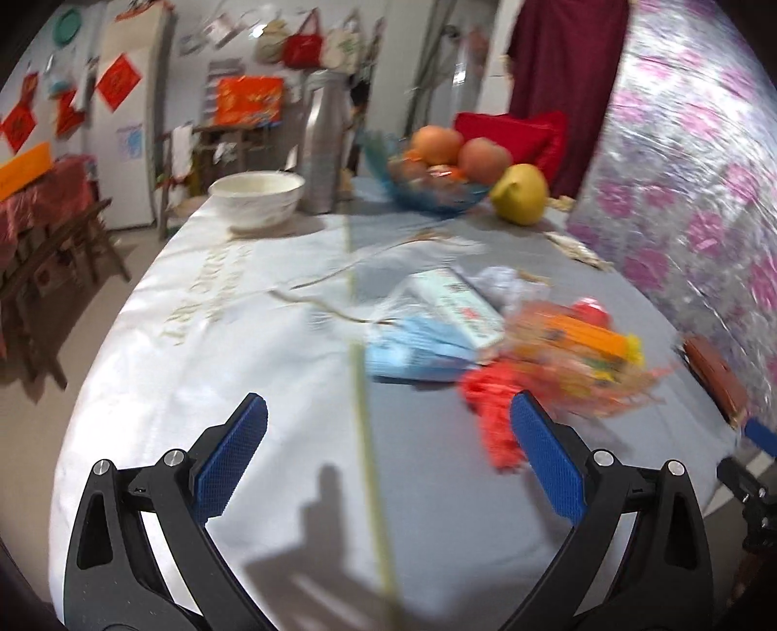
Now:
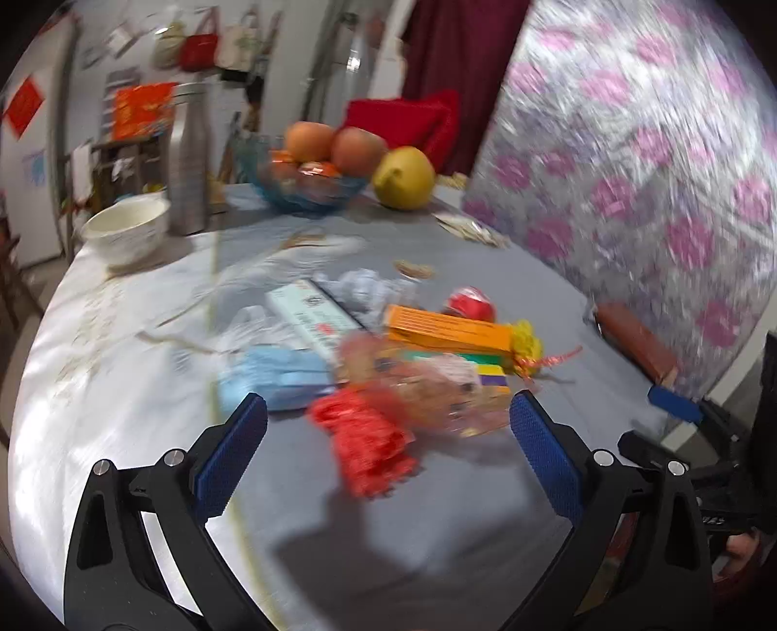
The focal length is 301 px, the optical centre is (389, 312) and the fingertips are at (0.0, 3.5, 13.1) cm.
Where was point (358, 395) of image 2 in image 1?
[510, 371]
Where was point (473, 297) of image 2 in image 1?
[594, 306]
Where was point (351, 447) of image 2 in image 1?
[494, 421]
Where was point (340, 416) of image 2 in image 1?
[489, 389]
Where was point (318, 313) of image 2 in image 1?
[462, 299]
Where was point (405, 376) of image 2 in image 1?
[556, 357]
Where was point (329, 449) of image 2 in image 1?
[473, 421]
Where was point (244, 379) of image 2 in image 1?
[398, 344]
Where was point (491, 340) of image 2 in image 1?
[609, 345]
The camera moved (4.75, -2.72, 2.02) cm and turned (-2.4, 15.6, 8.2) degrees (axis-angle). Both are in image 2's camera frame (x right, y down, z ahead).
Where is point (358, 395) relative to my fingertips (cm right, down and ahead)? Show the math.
In image 1: (510, 371)
Lens distortion: too large to triangulate
Estimated depth ≈ 16.9 cm
Right of the camera ≈ -1.8 cm
Down from the camera ≈ 4.8 cm
From the fingertips = (right, down, depth) − fingertips = (-1.8, 4.8, 16.9) − (0.0, 3.5, 13.1) = (-1.8, 1.3, 3.8) cm
Is that point where the fingertips would close? no
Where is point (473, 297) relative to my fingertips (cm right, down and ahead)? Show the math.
In image 1: (594, 306)
Lens distortion: too large to triangulate
Estimated depth ≈ 26.4 cm
Right of the camera ≈ 7.6 cm
Down from the camera ≈ -1.4 cm
From the fingertips = (right, down, depth) − fingertips = (7.6, -1.4, 26.4) − (0.0, 3.5, 13.1) = (7.6, -4.9, 13.3) cm
Is that point where the fingertips would close? no
